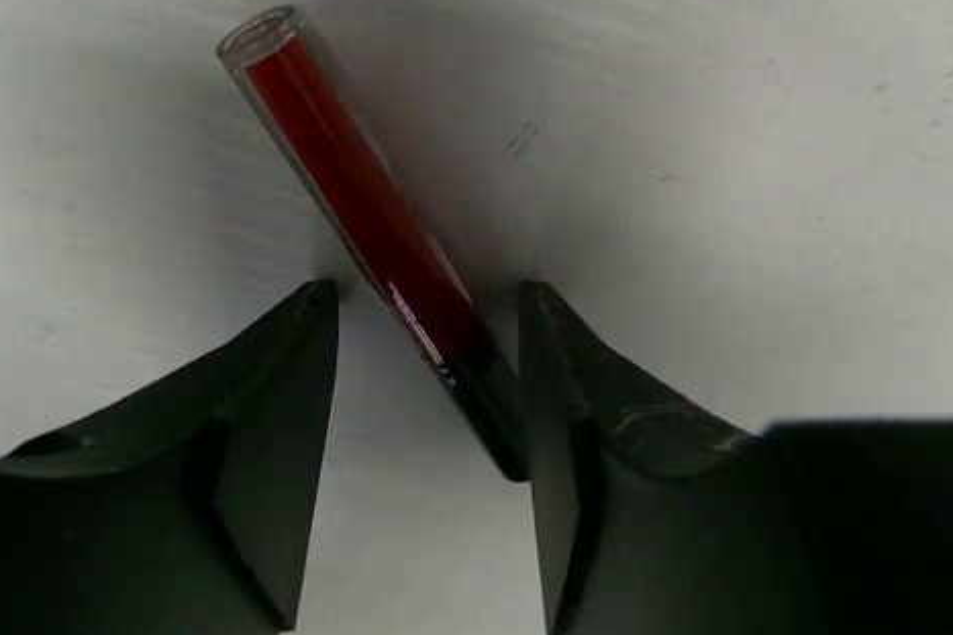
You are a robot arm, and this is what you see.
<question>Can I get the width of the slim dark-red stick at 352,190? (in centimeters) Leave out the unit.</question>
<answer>1.3</answer>
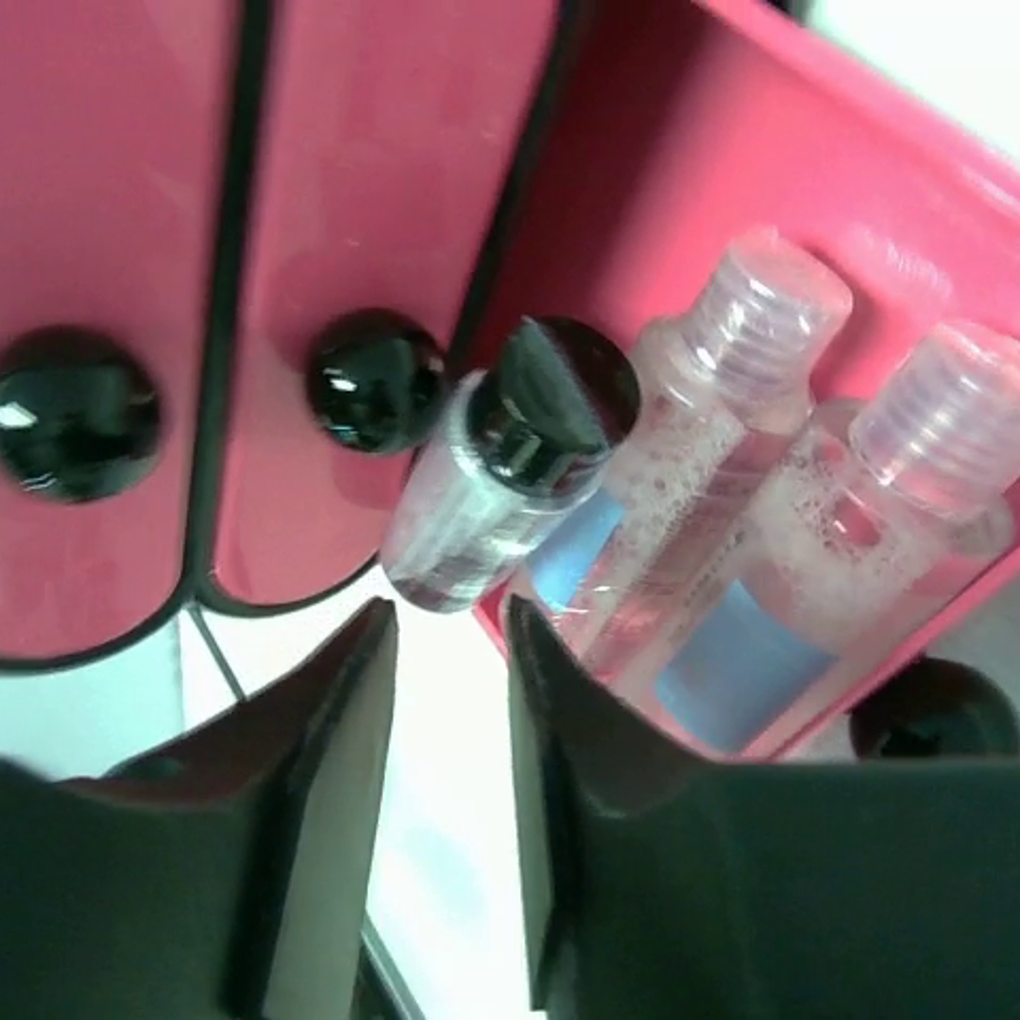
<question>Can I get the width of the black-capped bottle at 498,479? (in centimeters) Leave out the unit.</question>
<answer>3.3</answer>
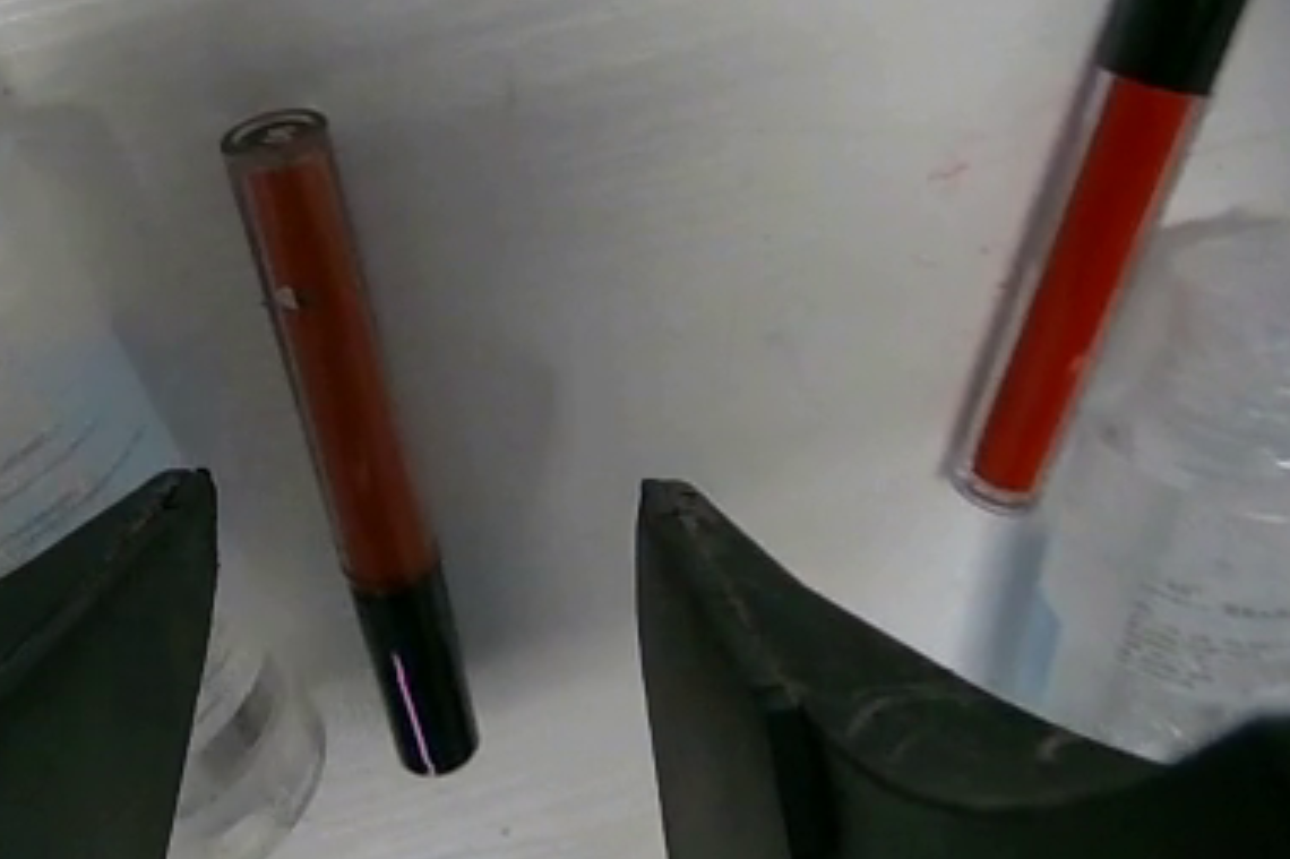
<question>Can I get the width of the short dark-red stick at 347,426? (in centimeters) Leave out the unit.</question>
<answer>1.2</answer>
